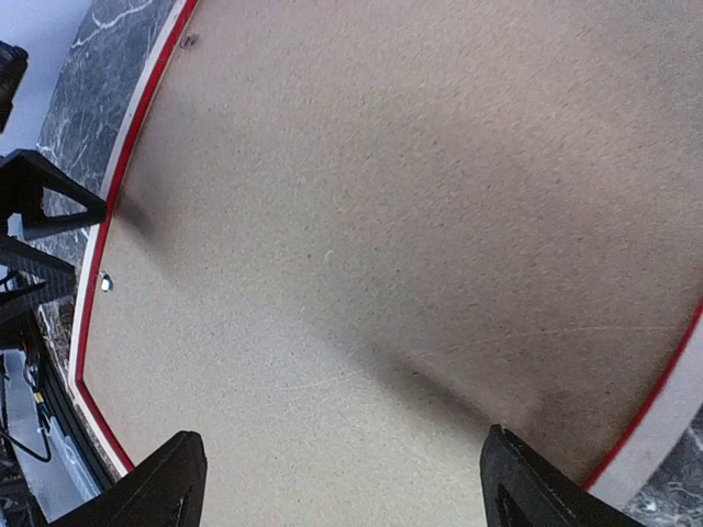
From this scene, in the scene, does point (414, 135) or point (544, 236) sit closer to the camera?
point (544, 236)

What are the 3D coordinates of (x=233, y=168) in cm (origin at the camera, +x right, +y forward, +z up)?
(-5.1, 16.8, 4.5)

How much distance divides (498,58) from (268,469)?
0.628ft

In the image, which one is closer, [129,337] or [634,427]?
[634,427]

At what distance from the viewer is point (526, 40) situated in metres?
0.102

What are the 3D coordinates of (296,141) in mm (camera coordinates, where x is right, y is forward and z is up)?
(-19, 149, 51)

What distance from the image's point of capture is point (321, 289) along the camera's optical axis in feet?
0.461

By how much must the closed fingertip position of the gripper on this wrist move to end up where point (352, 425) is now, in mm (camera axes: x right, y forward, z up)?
(3, 39, -9)

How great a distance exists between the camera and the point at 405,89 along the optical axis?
0.125 meters

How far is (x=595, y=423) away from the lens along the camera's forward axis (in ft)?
0.295

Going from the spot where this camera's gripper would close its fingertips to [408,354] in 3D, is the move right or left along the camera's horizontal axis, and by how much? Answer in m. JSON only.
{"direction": "right", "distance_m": 0.022}

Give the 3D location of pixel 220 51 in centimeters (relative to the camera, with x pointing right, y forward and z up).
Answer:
(-6.9, 18.1, 12.0)

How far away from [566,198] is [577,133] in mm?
21

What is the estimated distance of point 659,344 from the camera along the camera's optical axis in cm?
8.2

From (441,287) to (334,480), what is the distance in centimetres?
9.0

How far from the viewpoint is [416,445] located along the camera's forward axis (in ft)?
0.392

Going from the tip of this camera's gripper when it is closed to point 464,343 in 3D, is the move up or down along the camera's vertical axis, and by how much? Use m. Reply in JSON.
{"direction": "up", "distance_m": 0.027}

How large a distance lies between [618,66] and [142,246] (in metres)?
0.250

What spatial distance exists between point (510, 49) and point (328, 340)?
12.4cm

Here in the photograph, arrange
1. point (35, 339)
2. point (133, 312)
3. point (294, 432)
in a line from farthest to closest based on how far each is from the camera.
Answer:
1. point (35, 339)
2. point (133, 312)
3. point (294, 432)

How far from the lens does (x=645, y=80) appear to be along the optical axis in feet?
0.270

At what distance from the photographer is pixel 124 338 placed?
0.221m

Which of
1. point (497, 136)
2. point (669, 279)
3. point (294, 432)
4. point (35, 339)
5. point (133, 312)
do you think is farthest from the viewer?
point (35, 339)

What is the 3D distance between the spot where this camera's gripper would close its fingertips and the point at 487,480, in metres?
0.042

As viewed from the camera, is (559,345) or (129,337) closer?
(559,345)

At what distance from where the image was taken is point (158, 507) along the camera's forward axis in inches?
2.56

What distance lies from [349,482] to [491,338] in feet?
0.264
